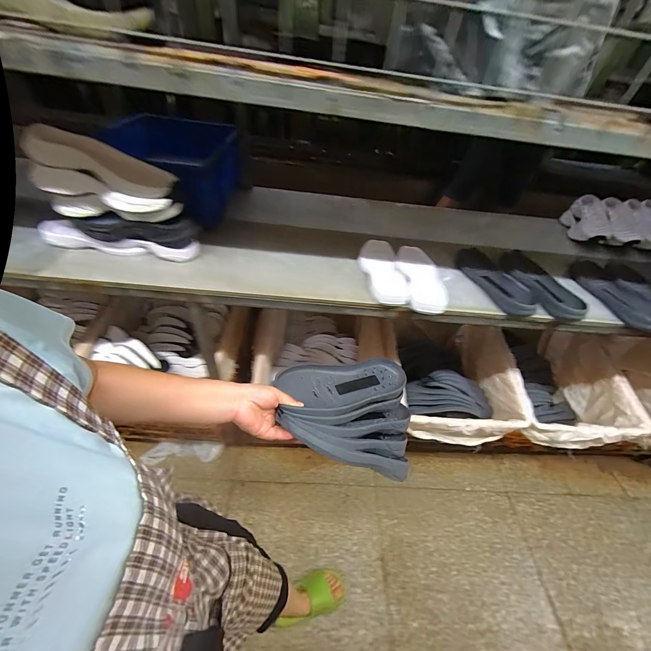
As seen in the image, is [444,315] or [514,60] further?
[444,315]

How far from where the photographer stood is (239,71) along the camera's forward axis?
37.2 centimetres

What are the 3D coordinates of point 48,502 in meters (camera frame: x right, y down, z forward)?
(-0.159, 0.102, 0.162)

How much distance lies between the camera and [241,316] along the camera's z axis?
124.1cm

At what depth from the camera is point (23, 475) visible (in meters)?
0.159

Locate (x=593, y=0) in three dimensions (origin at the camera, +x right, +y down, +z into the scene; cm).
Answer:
(35.6, -43.1, 37.8)

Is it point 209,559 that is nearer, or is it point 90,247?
point 209,559

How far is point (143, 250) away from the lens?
2.266 ft

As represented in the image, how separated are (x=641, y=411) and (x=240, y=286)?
1.451 metres

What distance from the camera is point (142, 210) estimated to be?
23.78 inches

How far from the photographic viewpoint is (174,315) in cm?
116.3

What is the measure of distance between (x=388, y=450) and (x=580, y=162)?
2406mm

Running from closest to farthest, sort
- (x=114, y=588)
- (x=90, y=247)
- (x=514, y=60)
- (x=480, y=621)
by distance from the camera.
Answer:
(x=114, y=588)
(x=514, y=60)
(x=90, y=247)
(x=480, y=621)

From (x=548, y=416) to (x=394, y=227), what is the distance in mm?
1051

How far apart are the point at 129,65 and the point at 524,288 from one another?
36.77 inches

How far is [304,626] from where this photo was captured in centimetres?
91.7

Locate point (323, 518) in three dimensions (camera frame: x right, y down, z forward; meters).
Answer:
(-0.007, 0.777, 1.134)

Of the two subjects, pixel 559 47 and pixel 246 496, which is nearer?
pixel 559 47

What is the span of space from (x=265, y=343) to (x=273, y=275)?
0.615 m

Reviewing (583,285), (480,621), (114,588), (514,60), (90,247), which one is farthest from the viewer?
(480,621)

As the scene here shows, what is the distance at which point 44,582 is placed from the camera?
0.154 m

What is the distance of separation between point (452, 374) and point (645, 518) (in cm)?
116.1

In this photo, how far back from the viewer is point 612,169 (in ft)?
6.098
